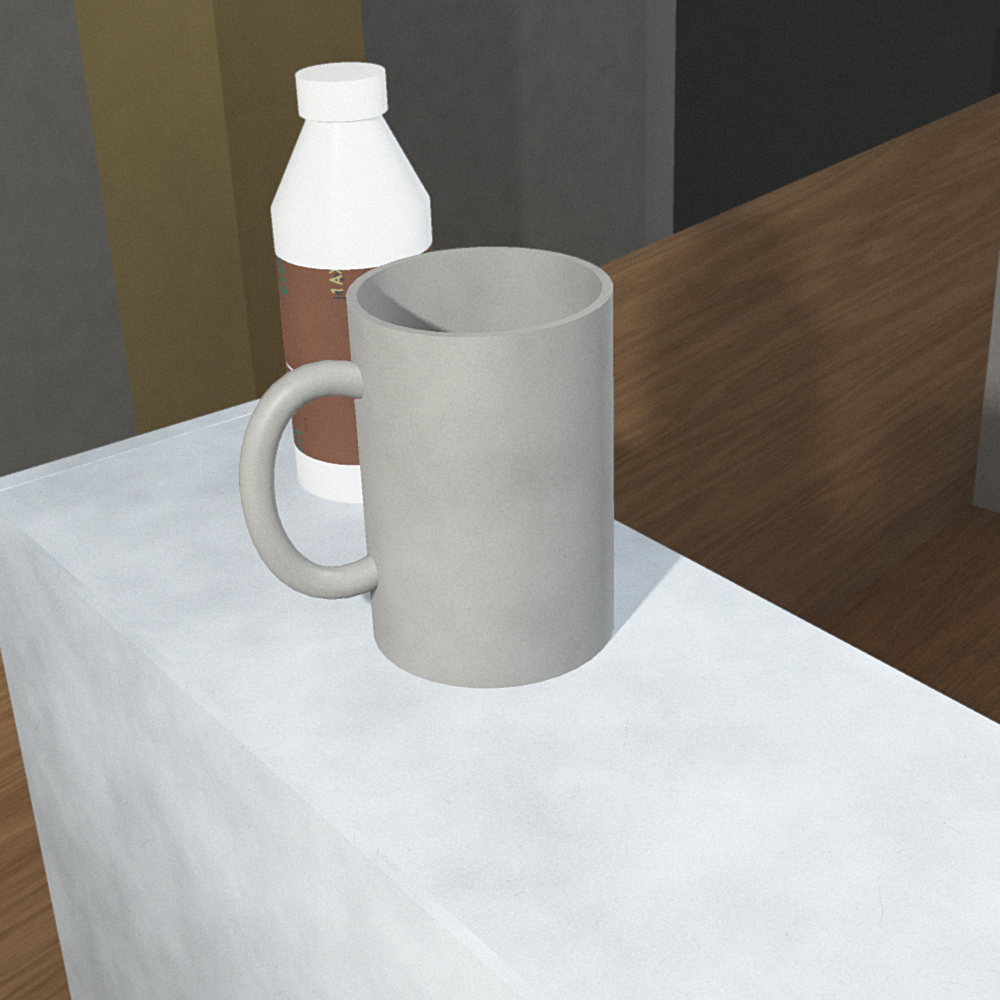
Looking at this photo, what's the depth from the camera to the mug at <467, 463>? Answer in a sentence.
The camera is 447 millimetres from the mug at <467, 463>.
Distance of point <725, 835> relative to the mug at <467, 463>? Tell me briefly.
Just about 120 millimetres.
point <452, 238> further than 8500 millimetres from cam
no
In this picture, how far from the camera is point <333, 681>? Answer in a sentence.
I'd estimate 486 millimetres.
